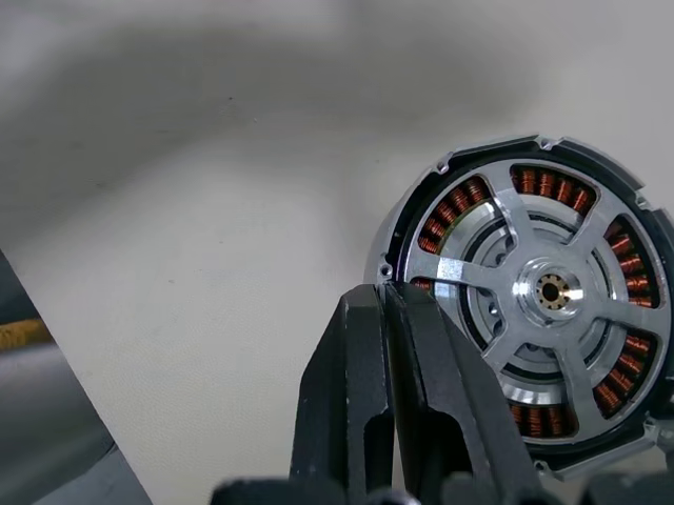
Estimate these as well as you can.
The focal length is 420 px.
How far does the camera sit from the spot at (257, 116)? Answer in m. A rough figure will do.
0.16 meters
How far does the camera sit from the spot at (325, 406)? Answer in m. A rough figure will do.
0.06 meters
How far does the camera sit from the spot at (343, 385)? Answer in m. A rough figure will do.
0.06 meters
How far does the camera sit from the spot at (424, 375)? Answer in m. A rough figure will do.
0.06 meters
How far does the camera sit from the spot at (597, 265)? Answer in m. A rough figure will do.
0.11 meters
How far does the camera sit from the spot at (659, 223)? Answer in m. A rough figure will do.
0.11 meters
